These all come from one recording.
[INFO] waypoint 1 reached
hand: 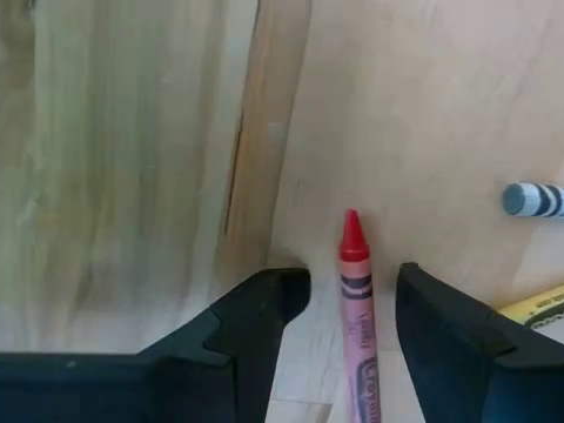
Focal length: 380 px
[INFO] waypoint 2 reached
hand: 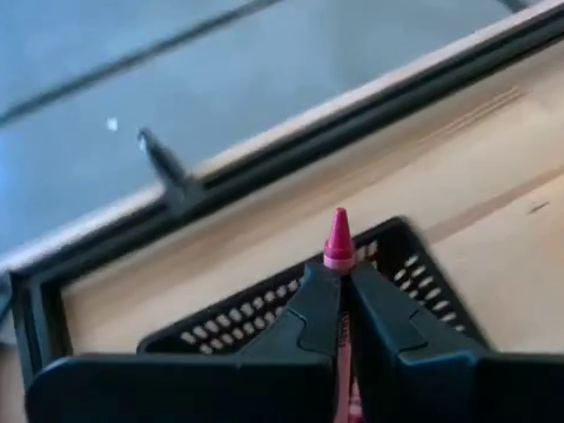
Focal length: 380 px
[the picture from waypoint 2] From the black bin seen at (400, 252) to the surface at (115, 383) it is 18.8 cm.
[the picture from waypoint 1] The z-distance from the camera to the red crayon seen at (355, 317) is 9.1 cm.
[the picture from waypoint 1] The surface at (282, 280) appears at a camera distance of 9.1 cm.
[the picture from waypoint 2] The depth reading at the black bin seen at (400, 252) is 20.6 cm.
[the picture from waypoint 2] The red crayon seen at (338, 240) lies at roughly 9.7 cm from the camera.
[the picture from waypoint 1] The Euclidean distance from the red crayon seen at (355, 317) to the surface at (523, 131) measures 5.9 cm.
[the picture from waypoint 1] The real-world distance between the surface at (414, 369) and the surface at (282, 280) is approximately 3.7 cm.
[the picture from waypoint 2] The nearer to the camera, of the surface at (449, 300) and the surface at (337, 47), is the surface at (449, 300).
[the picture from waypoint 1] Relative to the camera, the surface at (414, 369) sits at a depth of 8.7 cm.
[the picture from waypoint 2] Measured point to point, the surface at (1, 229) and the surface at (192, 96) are 80.4 cm apart.
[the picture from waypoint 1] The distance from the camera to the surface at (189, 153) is 8.2 cm.
